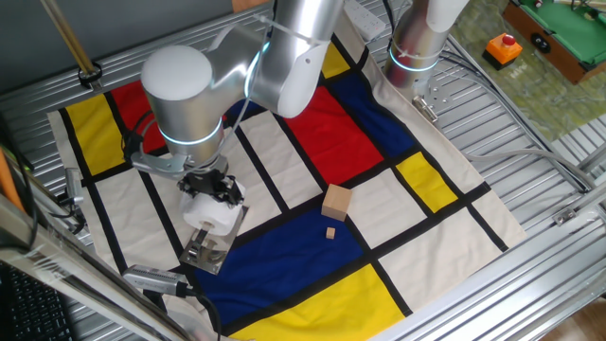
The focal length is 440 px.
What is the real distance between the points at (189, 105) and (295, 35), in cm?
17.9
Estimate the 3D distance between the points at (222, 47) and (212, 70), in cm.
5.1
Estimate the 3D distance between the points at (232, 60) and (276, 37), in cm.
7.1
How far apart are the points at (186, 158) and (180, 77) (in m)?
0.197
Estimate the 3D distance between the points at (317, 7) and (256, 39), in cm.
11.1
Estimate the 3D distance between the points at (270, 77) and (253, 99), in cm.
5.7
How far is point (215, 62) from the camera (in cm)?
61.0
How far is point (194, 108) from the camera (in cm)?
61.6
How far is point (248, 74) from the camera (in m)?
0.650
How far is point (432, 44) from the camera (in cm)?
100.6
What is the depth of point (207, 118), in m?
0.657
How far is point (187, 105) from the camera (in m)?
0.604
